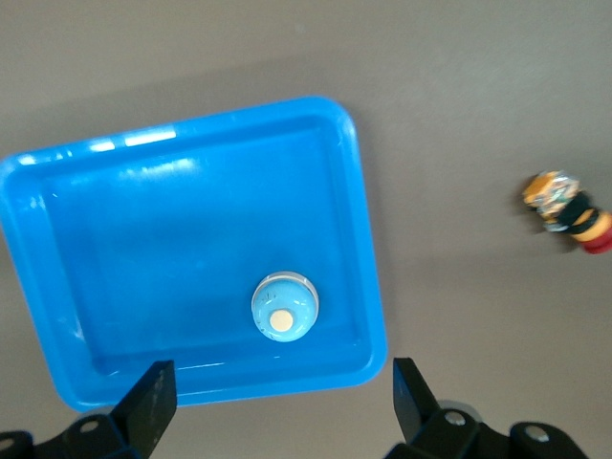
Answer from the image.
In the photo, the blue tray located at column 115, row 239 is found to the left of the gripper.
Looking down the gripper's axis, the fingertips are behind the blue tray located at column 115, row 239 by eight inches.
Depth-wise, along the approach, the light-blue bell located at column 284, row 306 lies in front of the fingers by six inches.
